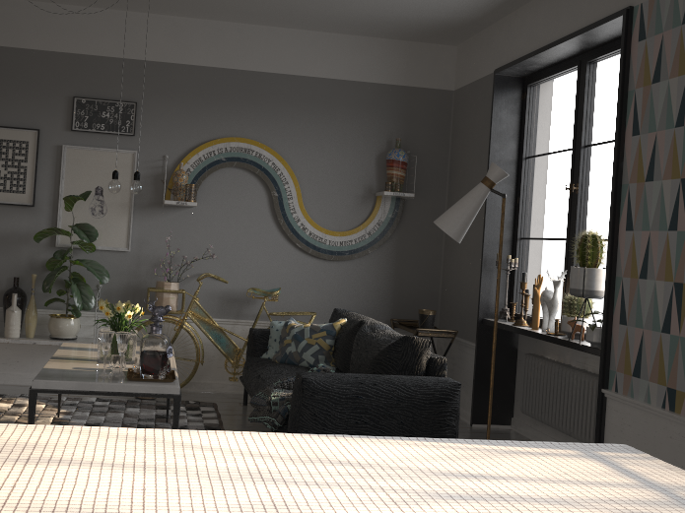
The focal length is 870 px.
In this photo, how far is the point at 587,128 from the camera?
558 cm

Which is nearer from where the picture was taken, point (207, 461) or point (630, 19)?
point (207, 461)

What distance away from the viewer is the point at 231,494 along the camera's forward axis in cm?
163

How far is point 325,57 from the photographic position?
715cm

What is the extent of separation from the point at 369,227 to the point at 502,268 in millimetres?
1325

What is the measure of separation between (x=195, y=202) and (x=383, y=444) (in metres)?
4.79

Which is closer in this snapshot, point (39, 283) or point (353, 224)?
point (39, 283)

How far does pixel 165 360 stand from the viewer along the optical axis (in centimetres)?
439

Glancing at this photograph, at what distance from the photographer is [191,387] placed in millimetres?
6973

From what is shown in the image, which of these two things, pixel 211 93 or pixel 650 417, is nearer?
pixel 650 417

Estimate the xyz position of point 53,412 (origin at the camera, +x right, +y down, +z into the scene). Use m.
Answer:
(-1.92, 1.04, 5.71)

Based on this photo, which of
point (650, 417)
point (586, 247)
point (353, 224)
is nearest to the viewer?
point (650, 417)

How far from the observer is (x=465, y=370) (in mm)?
6728

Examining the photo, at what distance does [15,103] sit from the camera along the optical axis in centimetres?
663

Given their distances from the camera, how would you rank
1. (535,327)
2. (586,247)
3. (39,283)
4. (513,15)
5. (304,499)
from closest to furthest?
(304,499) → (586,247) → (535,327) → (513,15) → (39,283)

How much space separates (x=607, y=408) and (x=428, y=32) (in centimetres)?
352

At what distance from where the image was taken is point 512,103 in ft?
21.2

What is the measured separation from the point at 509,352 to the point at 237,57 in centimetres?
315

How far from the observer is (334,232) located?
23.5 feet

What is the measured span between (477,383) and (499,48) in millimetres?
2466

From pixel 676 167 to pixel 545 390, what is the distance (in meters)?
2.08

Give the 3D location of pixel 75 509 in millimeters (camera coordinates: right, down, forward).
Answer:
(-453, 430, 1463)

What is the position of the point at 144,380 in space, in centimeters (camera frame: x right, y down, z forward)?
(-99, 62, 434)
